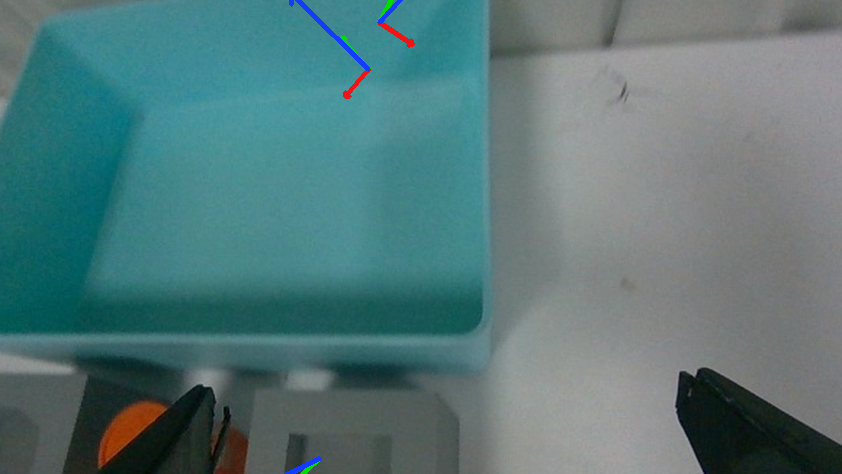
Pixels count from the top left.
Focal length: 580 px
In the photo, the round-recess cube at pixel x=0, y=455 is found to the left of the gripper.
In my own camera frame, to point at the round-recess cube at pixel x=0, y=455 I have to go down.
